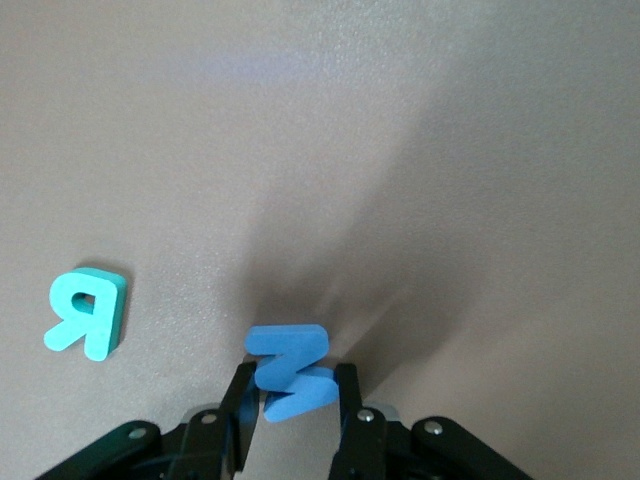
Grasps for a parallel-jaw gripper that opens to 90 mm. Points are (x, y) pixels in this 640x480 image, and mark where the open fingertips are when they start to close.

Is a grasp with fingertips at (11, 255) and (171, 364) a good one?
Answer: Yes

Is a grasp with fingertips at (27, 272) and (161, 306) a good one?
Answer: Yes

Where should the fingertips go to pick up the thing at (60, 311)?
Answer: [[33, 295], [149, 325]]

